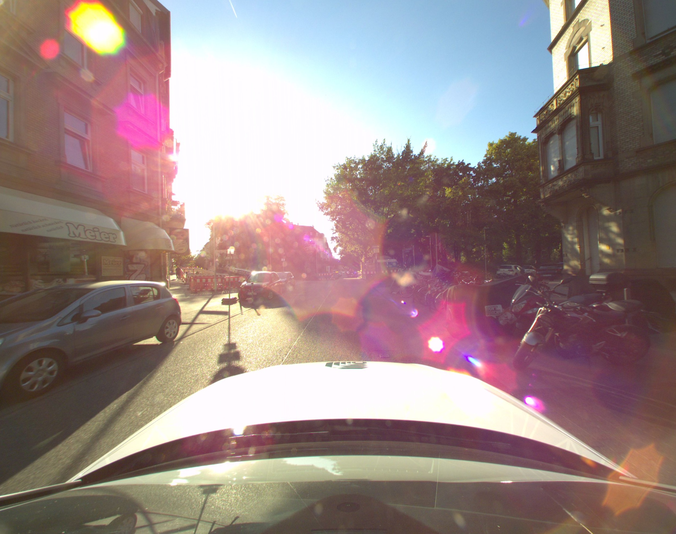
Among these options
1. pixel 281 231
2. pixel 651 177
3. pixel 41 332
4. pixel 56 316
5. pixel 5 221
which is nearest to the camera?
pixel 41 332

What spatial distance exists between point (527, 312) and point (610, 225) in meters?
10.4

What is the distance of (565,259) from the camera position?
43.3ft

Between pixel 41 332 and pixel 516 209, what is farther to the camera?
pixel 516 209

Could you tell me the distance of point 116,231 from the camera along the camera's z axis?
892 cm

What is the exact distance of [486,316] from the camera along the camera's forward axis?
17.1ft

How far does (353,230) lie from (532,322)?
3671 centimetres

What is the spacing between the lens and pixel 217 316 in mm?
9179

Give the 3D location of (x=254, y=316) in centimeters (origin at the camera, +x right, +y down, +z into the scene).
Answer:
(-309, 176, 882)

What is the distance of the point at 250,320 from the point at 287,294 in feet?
28.7

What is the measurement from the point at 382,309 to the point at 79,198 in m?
11.5

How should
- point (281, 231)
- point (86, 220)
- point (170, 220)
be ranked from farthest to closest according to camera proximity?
point (281, 231) → point (170, 220) → point (86, 220)

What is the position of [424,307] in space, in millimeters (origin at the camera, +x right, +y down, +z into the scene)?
(2972, 1513, 9221)

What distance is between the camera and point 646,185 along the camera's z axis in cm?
932

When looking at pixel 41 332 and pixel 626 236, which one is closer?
pixel 41 332

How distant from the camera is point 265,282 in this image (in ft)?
45.5

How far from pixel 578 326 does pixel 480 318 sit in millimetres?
1869

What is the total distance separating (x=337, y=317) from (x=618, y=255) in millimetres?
11543

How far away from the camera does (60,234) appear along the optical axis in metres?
7.10

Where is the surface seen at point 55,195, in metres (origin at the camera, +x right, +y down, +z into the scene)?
(-9.35, -2.25, 8.24)

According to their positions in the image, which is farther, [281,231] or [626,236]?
[281,231]

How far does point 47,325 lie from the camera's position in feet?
11.9

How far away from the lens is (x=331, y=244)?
1623 inches
